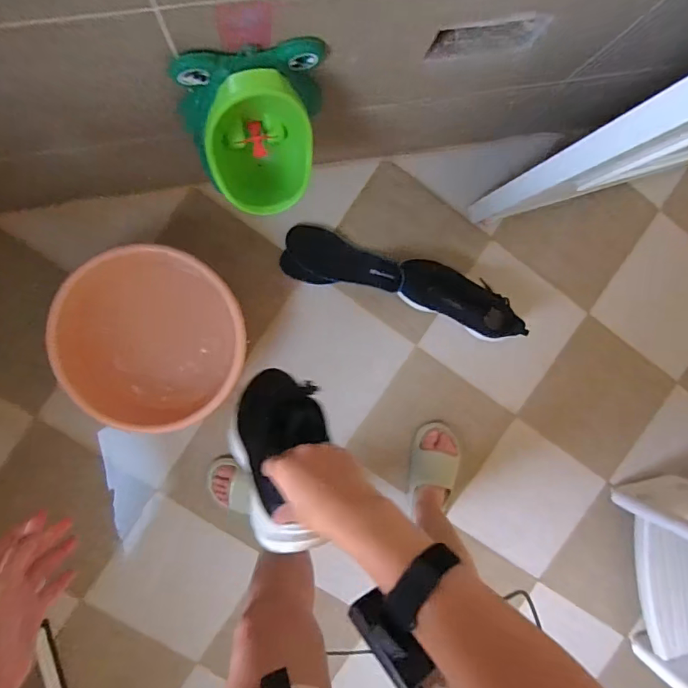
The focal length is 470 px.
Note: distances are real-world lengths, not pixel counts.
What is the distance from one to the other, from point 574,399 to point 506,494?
35.3cm

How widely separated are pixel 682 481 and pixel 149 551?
1295 millimetres

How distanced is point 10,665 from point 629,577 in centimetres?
129.9

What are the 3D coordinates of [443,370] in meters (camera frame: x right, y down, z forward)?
(0.229, 0.061, 1.085)

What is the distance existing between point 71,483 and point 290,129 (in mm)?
842

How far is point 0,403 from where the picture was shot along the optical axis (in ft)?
3.632

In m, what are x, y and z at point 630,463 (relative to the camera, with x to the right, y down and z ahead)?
(0.693, 0.291, 1.136)

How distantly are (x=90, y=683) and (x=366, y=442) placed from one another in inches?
32.93

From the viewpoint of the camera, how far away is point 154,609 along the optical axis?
1.108 meters

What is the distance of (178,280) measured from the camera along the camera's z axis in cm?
95.0

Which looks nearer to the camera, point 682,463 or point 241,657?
point 241,657

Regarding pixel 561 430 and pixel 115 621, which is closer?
pixel 115 621

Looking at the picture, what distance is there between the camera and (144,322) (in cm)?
92.7

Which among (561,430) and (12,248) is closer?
(12,248)

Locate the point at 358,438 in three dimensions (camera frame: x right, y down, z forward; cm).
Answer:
(3.3, 22.6, 111.8)

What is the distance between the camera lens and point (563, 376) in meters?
1.280

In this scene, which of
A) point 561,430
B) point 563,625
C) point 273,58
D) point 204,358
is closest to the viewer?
point 273,58

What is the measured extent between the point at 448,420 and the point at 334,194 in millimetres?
571

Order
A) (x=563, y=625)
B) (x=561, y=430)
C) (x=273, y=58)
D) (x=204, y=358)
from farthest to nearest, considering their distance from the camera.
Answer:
1. (x=561, y=430)
2. (x=563, y=625)
3. (x=204, y=358)
4. (x=273, y=58)

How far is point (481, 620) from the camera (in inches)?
11.85

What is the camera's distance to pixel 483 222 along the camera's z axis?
1014 millimetres

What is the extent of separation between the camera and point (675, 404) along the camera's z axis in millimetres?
1105

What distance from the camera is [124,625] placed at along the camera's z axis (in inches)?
43.56
